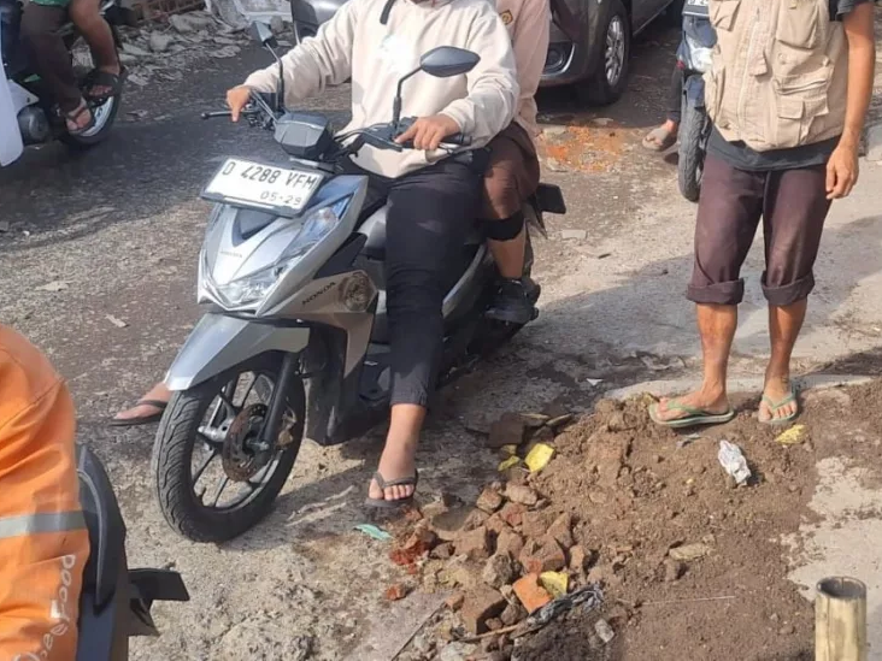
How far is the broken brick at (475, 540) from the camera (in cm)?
363.5
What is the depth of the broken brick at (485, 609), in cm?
331.4
